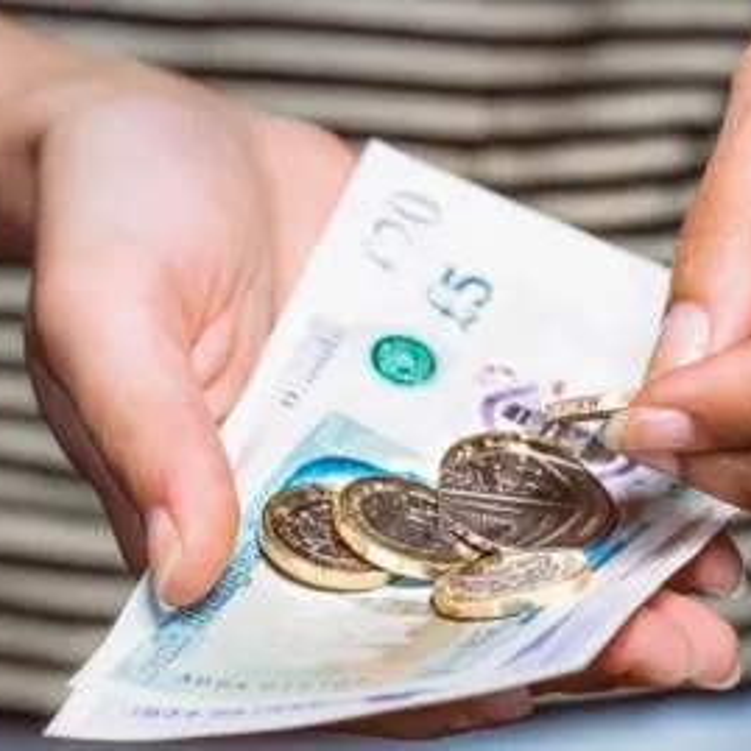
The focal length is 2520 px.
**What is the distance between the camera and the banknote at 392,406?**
390 millimetres

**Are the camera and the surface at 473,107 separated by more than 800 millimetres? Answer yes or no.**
no

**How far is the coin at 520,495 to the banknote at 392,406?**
29 millimetres

